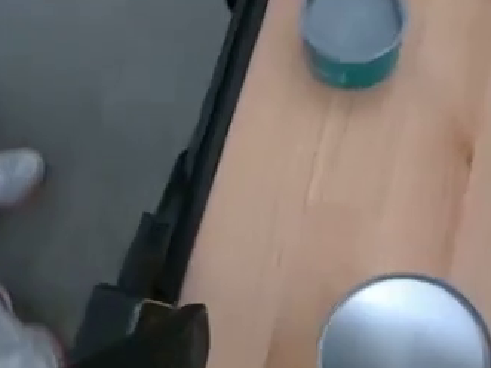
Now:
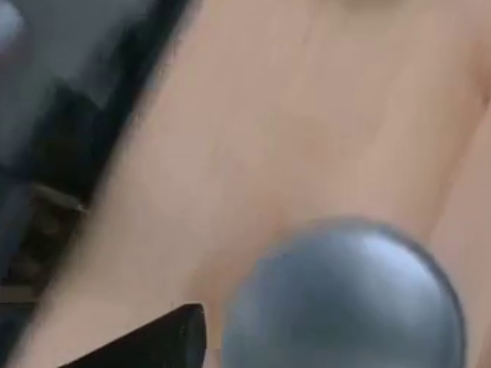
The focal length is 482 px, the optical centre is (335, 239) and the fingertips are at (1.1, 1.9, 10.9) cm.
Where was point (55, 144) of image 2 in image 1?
[146, 262]
